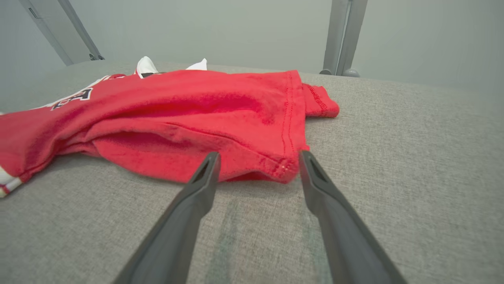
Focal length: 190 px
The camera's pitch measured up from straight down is 45°.
